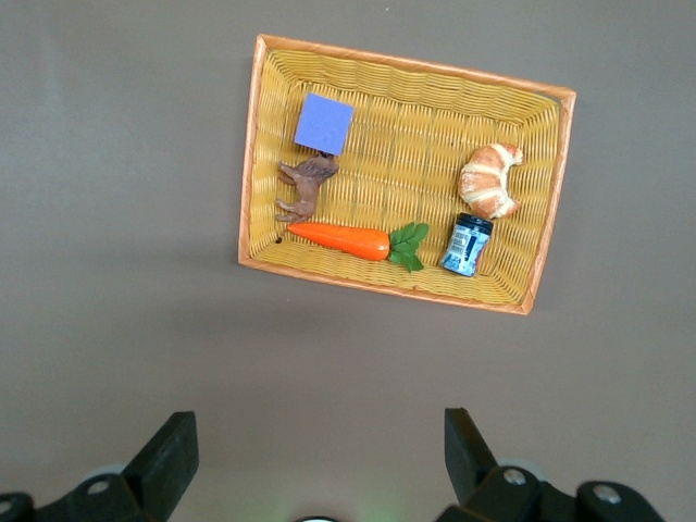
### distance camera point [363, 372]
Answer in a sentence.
It's roughly 24.7 inches from the lens.

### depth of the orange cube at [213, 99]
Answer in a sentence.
I don't see an orange cube.

